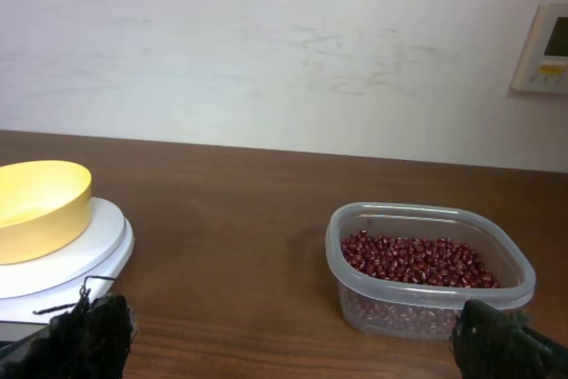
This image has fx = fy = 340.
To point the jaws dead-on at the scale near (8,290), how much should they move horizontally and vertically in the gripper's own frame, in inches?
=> left: 9.1 and down: 4.5
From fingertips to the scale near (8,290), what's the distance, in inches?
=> 11.5
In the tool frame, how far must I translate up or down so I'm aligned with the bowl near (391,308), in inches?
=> down: 4.8
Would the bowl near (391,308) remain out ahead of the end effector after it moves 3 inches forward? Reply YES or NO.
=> YES
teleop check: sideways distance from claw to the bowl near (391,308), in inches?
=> right: 2.8
